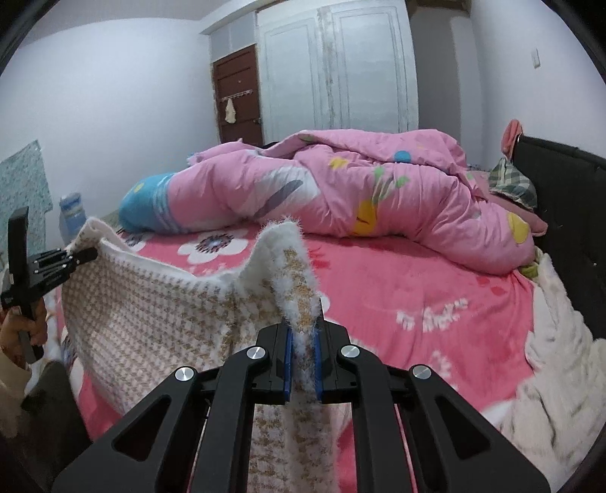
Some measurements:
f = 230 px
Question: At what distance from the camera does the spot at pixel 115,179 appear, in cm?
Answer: Approx. 185.2 cm

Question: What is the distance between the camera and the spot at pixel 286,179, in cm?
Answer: Approx. 71.7 cm

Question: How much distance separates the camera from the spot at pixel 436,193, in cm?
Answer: Approx. 56.1 cm

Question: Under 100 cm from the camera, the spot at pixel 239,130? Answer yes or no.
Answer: No

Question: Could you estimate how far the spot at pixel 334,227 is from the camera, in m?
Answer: Approx. 0.693 m

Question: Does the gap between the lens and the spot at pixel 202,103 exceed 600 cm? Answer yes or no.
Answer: No

